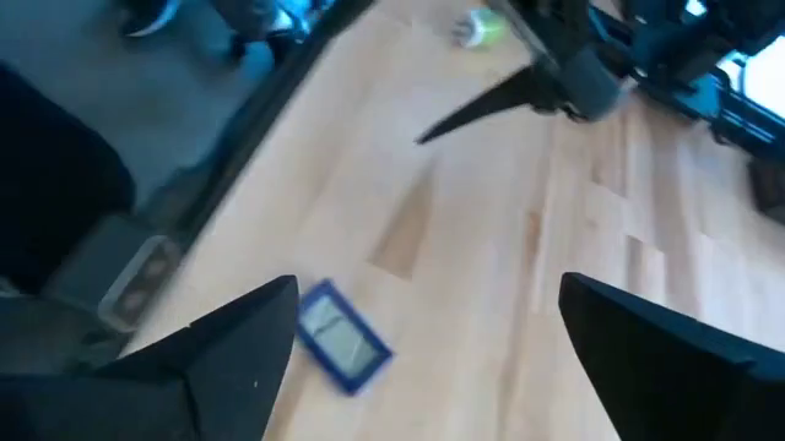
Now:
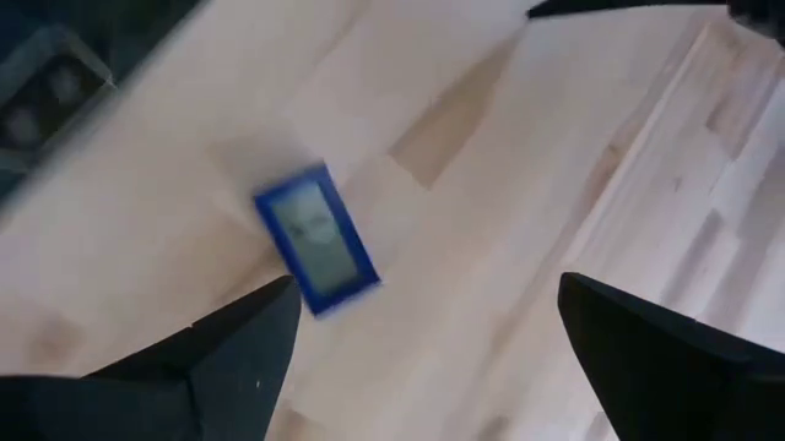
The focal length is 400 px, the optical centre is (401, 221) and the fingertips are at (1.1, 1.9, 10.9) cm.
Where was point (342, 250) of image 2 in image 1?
[358, 338]
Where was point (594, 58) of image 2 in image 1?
[491, 160]
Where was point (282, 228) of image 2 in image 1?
[309, 332]
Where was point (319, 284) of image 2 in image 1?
[347, 370]
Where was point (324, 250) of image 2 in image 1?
[345, 341]
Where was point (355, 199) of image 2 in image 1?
[358, 298]
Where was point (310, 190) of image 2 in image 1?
[323, 300]
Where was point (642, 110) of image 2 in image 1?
[540, 185]
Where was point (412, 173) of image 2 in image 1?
[391, 272]
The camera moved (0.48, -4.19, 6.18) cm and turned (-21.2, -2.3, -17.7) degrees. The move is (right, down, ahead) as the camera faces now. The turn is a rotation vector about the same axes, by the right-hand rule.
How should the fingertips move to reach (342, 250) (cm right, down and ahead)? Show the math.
Match in image 1: (358, 338)
Lens distortion: small
Corrected for the turn = (358, 338) rotated by (21.2, 2.3, 17.7) degrees = (365, 173)
Disparity in y = 173 - 250 = -77 px
Pixels from centre = 173 - 221 = -48 px
Depth = (focal length × move down - pixels from centre × move ahead) / disparity = (400 × (-4.19) - (-48) × 6.18) / (-77) = (-1676 - (-296.64)) / (-77) = -1379.36 / (-77) = 17.9 cm
Right of the camera = (x - centre x) × depth / focal length = (342 - 401) × 17.9 / 400 = -2.6 cm
Down from the camera = (y - centre y) × depth / focal length = (250 - 221) × 17.9 / 400 = 1.3 cm
From the fingertips = (right, down, depth) - fingertips = (-2.6, 1.3, 17.9) - (1.1, 1.9, 10.9) = (-3.7, -0.6, 7.0) cm
Between the fingers? no
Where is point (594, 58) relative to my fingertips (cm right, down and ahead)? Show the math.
Match in image 1: (491, 160)
Lens distortion: small
Corrected for the turn = (491, 160) rotated by (21.2, 2.3, 17.7) degrees = (561, 32)
Disparity in x = 561 - 594 = -33 px
Pixels from centre = 561 - 401 = 160 px
Depth = (focal length × move right - pixels from centre × move ahead) / disparity = (400 × 0.48 - 160 × 6.18) / (-33) = (192 - 988.8) / (-33) = -796.8 / (-33) = 24.1 cm
Right of the camera ≈ 11.8 cm
Down from the camera ≈ -10.0 cm
From the fingertips = (right, down, depth) - fingertips = (11.8, -10.0, 24.1) - (1.1, 1.9, 10.9) = (10.7, -11.9, 13.2) cm
Between the fingers? no
